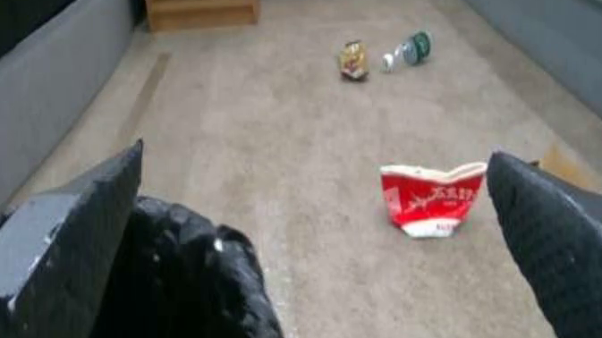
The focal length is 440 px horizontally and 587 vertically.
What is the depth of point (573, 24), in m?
1.018
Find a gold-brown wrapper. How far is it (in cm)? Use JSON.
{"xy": [351, 60], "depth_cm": 125.1}
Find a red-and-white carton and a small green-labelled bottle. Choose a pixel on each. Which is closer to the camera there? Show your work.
Red-and-white carton: pixel (429, 198), depth ≈ 70.1 cm
Small green-labelled bottle: pixel (410, 52), depth ≈ 121.7 cm
Depths: 70.1 < 121.7
Closer to the camera: red-and-white carton
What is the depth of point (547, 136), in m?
0.915
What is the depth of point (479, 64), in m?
1.220
